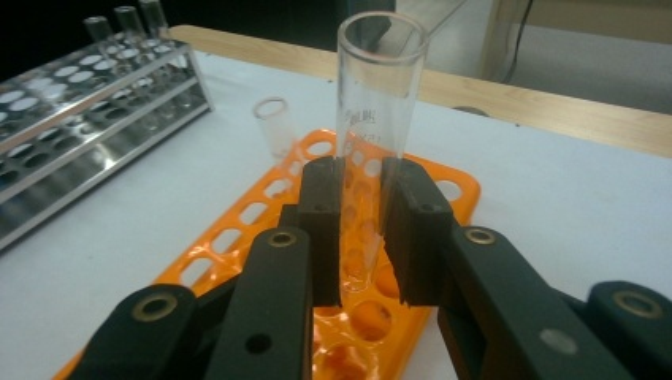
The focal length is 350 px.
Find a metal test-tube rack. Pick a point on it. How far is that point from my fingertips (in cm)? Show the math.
Where the fingertips would meet: at (362, 209), depth ~ 11.2 cm
Metal test-tube rack: at (83, 121), depth ~ 29.0 cm
Forward = object depth - fingertip depth = 29.0 - 11.2 = 17.8 cm
Right of the fingertips ~ -22.3 cm
Down from the fingertips ~ -6.5 cm
Straight-line distance = sqrt(forward**2 + right**2 + down**2) = sqrt(17.8**2 + (-22.3)**2 + (-6.5)**2) = 29.3 cm
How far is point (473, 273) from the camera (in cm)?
6.2
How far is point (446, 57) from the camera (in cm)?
185.9
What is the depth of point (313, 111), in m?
0.355
